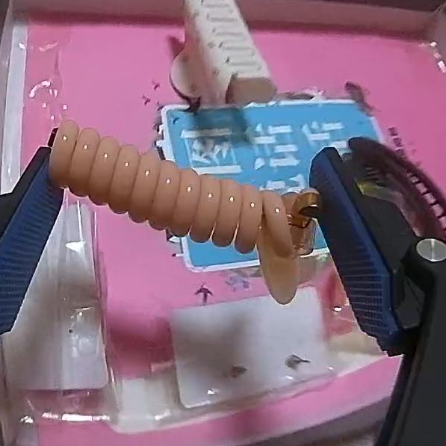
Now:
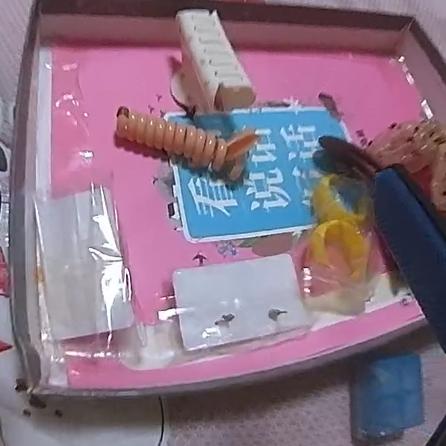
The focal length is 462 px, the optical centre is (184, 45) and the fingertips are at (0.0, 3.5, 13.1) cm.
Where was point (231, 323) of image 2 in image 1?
[242, 375]
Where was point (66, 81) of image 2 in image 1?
[42, 64]
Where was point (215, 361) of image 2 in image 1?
[219, 420]
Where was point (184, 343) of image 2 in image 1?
[182, 399]
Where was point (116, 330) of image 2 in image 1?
[92, 388]
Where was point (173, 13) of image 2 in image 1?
out of view
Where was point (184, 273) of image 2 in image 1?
[183, 312]
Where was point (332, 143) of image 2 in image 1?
[362, 144]
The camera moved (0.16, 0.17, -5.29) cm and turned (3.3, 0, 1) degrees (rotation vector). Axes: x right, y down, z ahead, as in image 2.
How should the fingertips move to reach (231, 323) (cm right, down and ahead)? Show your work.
Same point in image 1: (242, 375)
Lens distortion: too large to triangulate
Depth by eye ≈ 18.4 cm
Right of the camera ≈ 2.2 cm
Down from the camera ≈ 12.8 cm
Offset = (right, down, depth) − fingertips = (2.2, 12.8, 18.4) − (0.0, 3.5, 13.1) = (2.2, 9.3, 5.3) cm
Between the fingers? no
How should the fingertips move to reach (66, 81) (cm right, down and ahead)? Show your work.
Same point in image 1: (42, 64)
Lens distortion: small
Without the rotation = (42, 64) rotated by (-3.3, 0, -1) degrees = (42, 93)
Disparity in x = 42 − 66 = -24 px
Pixels from centre = 42 − 184 = -142 px
Depth = (focal length × move right − pixels from centre × move ahead) / disparity = (462 × 0.16 − (-142) × (-5.29)) / (-24) = (73.92 − 751.18) / (-24) = -677.26 / (-24) = 28.2 cm
Right of the camera ≈ -7.4 cm
Down from the camera ≈ 2.2 cm
Offset = (right, down, depth) − fingertips = (-7.4, 2.2, 28.2) − (0.0, 3.5, 13.1) = (-7.4, -1.3, 15.1) cm
Between the fingers? no
